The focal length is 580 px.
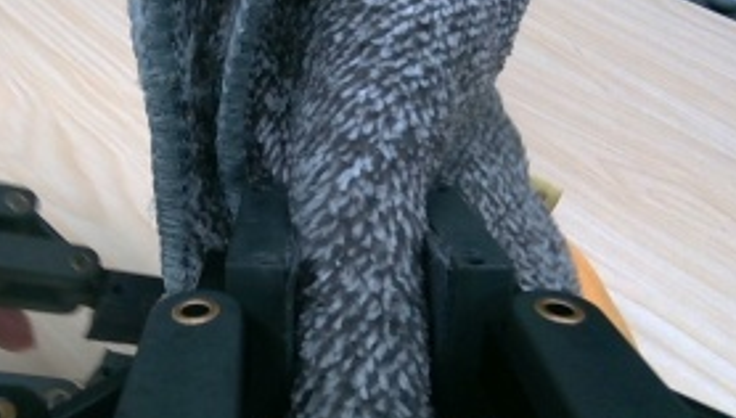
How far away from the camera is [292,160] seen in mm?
87

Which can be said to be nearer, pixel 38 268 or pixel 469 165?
pixel 469 165

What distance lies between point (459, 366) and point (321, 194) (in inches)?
1.13

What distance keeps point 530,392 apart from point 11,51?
341mm

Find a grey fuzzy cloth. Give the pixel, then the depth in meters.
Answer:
(371,80), 0.080 meters

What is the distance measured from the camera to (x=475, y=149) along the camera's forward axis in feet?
0.36

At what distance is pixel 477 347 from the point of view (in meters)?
0.08

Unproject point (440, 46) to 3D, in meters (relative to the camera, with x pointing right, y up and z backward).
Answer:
(0.010, 0.023, -0.082)

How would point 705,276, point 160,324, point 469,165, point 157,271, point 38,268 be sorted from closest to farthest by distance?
point 160,324
point 469,165
point 38,268
point 157,271
point 705,276

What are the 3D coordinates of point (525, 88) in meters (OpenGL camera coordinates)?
(0.087, 0.068, -0.331)

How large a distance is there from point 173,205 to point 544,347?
58 millimetres

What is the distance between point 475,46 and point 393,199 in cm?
2.7

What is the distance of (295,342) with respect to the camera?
0.250ft

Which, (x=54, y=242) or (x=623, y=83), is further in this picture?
(x=623, y=83)

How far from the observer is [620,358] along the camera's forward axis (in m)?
0.06

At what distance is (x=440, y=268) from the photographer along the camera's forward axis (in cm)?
7.6

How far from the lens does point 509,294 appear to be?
0.08 m

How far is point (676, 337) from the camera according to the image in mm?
258
